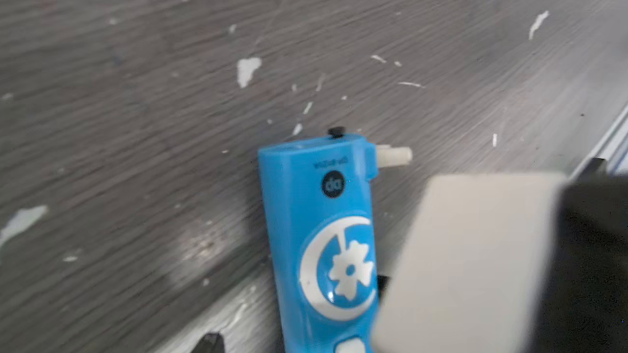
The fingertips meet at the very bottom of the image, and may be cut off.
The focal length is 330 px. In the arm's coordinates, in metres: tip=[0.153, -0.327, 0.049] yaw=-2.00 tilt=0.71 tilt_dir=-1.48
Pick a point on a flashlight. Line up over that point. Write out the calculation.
Flashlight: at (324, 292)
Spot straight below the gripper: (295, 346)
Error right in the image ≈ 0.007 m
Error up in the image ≈ 0.016 m
Image right, in the arm's axes = (cos(yaw), sin(yaw)) = (cos(-2.00), sin(-2.00)) = (-0.416, -0.909)
Image up, in the arm's axes = (-sin(yaw), cos(yaw)) = (0.909, -0.416)
Move = error right * image right + error up * image up = 0.007 * (-0.416, -0.909) + 0.016 * (0.909, -0.416) = (0.012, -0.013) m
Target = tip + move = (0.153, -0.327) + (0.012, -0.013) = (0.165, -0.340) m
Distance to move = sqrt(0.012^2 + (-0.013)^2) = 0.018 m
Lined up before moving (within 0.02 m)? 0.018 < 0.02, so yes
